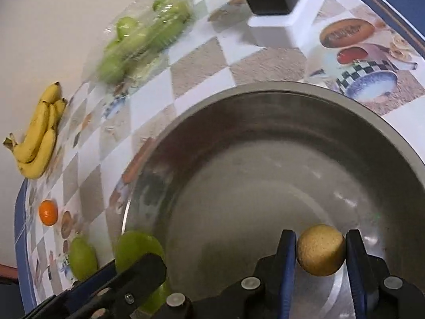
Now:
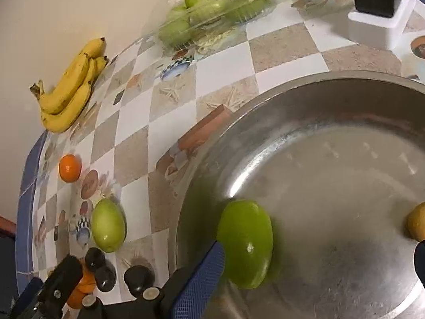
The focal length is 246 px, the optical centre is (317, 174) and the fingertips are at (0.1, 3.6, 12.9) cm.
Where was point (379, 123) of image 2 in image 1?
[280, 133]
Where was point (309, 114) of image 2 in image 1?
[215, 136]
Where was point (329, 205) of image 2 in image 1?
[240, 223]
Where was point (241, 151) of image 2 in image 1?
[163, 182]
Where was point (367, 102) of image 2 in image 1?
[263, 114]
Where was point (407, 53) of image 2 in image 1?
[315, 46]
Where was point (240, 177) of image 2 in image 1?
[166, 207]
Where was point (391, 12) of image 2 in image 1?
[287, 8]
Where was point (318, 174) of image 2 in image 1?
[229, 194]
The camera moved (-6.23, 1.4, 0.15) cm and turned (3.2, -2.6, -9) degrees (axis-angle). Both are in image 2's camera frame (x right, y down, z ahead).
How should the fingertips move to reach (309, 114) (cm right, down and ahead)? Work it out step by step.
Same point in image 1: (215, 136)
Lens distortion: too large to triangulate
Depth ≈ 17.9 cm
Right of the camera = (x - centre x) × depth / focal length = (309 - 317) × 17.9 / 246 = -0.6 cm
Down from the camera = (y - centre y) × depth / focal length = (114 - 174) × 17.9 / 246 = -4.4 cm
From the fingertips = (right, down, depth) - fingertips = (-0.6, -4.4, 17.9) - (0.1, 3.6, 12.9) = (-0.7, -8.0, 5.0) cm
Between the fingers? no
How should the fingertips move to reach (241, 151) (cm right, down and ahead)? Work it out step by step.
Same point in image 1: (163, 182)
Lens distortion: too large to triangulate
Depth ≈ 17.3 cm
Right of the camera ≈ -5.6 cm
Down from the camera ≈ -1.7 cm
From the fingertips = (right, down, depth) - fingertips = (-5.6, -1.7, 17.3) - (0.1, 3.6, 12.9) = (-5.7, -5.3, 4.4) cm
Between the fingers? no
